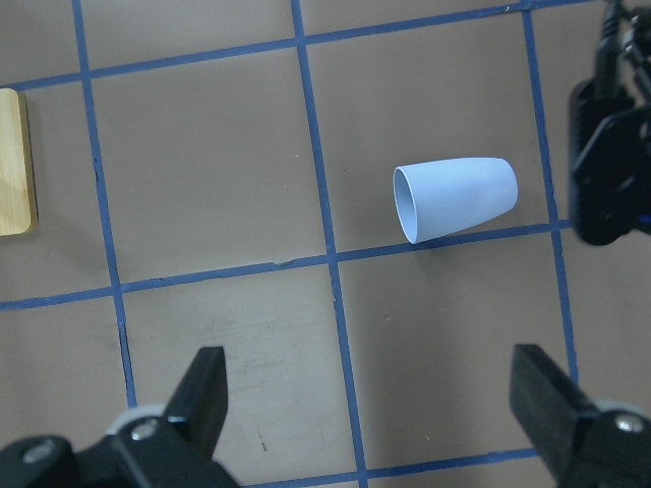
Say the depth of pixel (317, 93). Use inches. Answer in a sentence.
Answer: The z-distance from the camera to pixel (317, 93) is 20.2 inches.
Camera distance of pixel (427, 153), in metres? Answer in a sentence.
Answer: Measured from the camera, pixel (427, 153) is 0.509 metres away.
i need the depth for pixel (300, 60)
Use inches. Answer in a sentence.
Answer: Measured from the camera, pixel (300, 60) is 20.2 inches away.
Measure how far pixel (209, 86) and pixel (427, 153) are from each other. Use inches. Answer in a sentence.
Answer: Pixel (209, 86) and pixel (427, 153) sit about 9.7 inches from each other.
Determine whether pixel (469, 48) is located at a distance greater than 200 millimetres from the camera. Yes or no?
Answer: Yes
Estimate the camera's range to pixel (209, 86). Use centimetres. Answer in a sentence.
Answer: Looking through the camera, pixel (209, 86) is about 51.5 centimetres away.
